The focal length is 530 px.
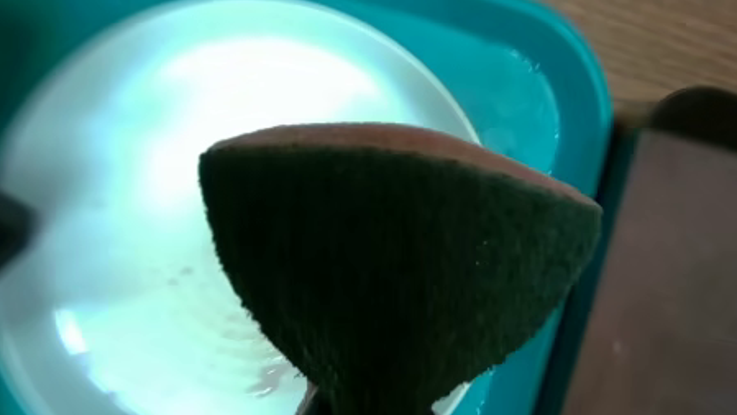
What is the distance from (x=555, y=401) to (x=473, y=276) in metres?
0.143

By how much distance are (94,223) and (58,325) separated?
41 millimetres

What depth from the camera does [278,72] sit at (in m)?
0.204

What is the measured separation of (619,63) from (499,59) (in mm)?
51

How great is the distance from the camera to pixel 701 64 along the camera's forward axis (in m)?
0.219

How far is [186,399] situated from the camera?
7.95 inches

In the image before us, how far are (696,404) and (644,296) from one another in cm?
5.1

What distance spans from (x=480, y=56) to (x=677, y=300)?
12.8 centimetres

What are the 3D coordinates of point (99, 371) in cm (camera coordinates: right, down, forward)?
(-10.2, 6.2, 19.9)

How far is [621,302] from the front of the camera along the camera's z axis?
0.705ft

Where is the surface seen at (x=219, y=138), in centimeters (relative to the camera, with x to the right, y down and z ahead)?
(-5.7, -2.6, 20.2)

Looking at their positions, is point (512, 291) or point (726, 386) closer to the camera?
point (512, 291)

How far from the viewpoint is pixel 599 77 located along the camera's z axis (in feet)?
0.649

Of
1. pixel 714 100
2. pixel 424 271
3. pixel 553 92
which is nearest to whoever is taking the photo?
pixel 424 271

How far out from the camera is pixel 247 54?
0.203 meters

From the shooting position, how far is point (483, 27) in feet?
0.677

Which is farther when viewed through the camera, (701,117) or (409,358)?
(701,117)

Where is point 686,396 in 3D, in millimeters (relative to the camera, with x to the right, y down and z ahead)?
(131, 78, 218)

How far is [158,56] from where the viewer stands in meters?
0.201

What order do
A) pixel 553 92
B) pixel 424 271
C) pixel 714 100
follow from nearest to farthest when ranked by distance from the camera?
pixel 424 271 < pixel 714 100 < pixel 553 92

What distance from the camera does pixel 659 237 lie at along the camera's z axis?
216mm

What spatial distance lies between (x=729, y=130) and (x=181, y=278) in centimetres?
22.0

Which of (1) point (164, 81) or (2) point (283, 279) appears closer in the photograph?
(2) point (283, 279)
